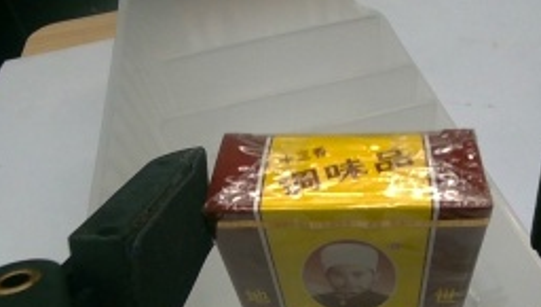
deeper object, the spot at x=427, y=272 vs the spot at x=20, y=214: spot at x=20, y=214
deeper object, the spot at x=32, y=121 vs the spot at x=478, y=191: spot at x=32, y=121
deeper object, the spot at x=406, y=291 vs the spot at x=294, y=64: spot at x=294, y=64
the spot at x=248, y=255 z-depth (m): 0.092
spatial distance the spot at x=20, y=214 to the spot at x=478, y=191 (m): 0.268
